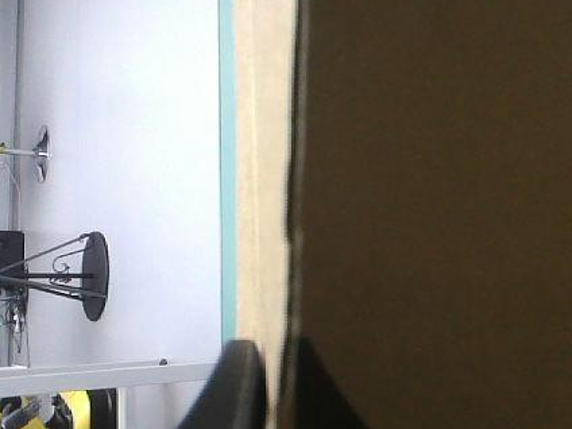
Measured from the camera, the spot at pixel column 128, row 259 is 2.7 m away.
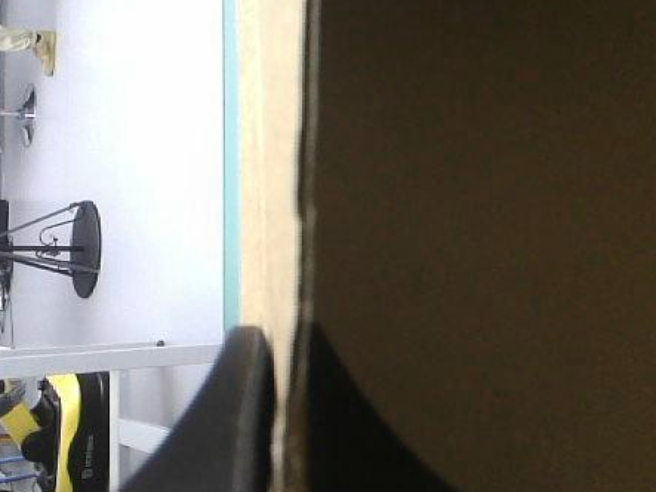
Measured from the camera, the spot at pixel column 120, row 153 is 2.7 m away.
